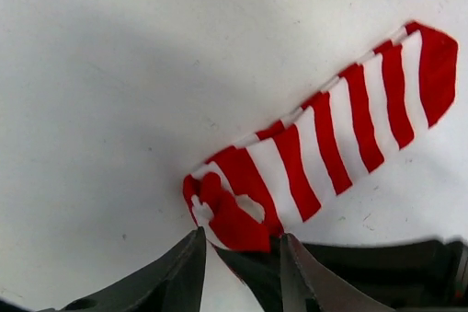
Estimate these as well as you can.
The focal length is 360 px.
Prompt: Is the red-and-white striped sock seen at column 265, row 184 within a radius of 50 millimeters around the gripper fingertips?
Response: No

